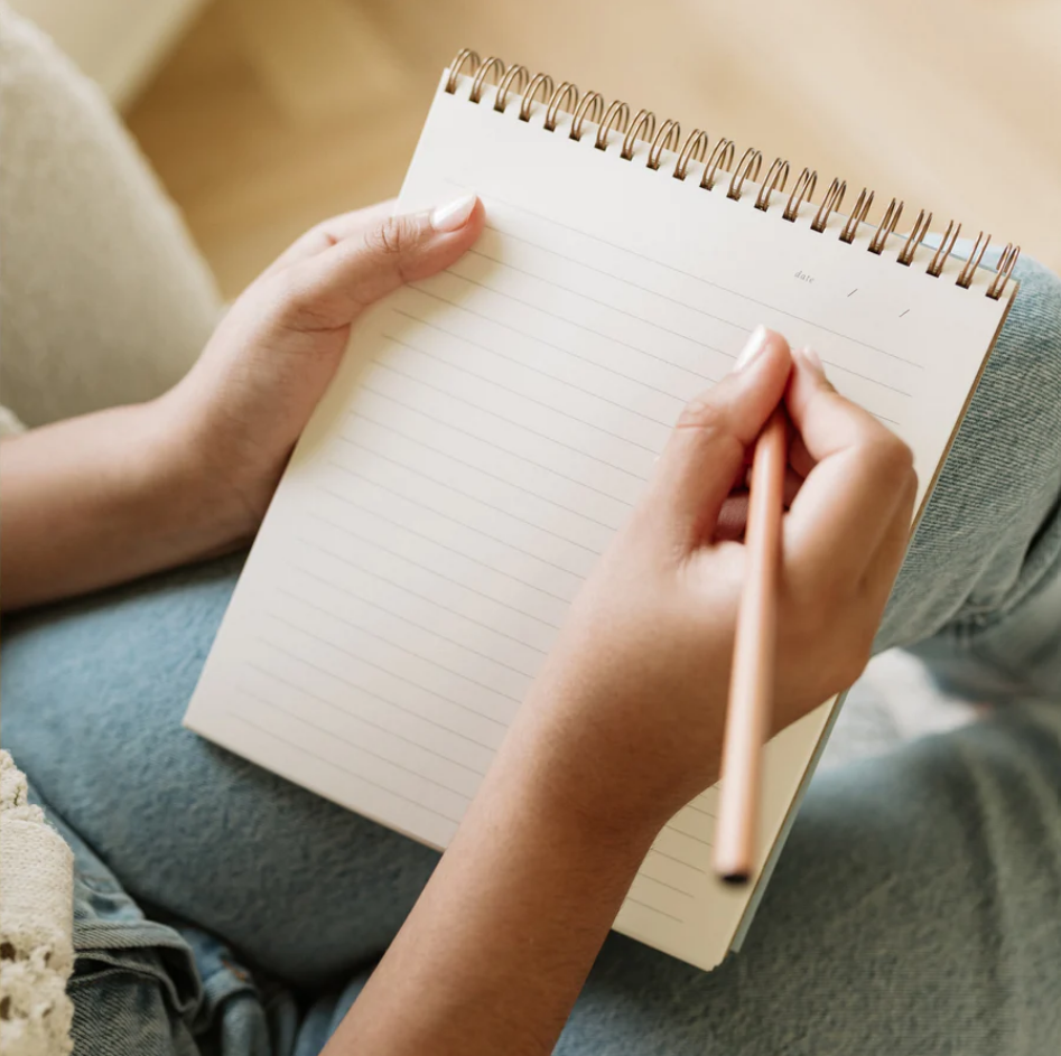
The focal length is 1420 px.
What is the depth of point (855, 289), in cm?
35.0
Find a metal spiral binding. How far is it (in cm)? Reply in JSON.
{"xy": [718, 165], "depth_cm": 35.3}
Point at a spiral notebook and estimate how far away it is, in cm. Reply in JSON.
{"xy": [555, 448], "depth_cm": 36.4}
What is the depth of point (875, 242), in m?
0.348
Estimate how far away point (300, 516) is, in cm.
38.2
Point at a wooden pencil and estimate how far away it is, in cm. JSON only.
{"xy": [752, 661], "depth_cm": 28.6}
